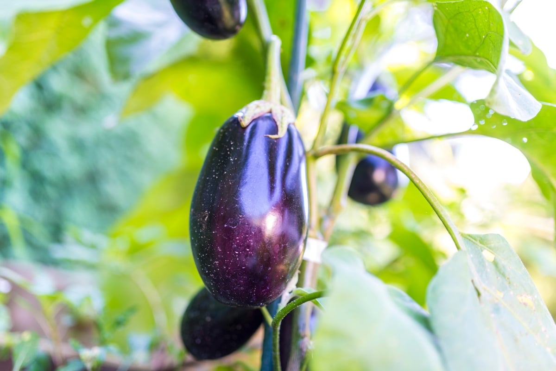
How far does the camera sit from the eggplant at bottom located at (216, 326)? That's 47.9 cm.
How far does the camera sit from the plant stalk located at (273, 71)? That's 44.1 cm.
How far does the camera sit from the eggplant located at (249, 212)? That's 36.0 cm.
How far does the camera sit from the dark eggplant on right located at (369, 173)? That's 70.7 cm.
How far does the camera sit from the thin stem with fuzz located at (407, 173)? That's 37.3 cm.
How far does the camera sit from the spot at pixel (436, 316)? That's 29.2 cm.
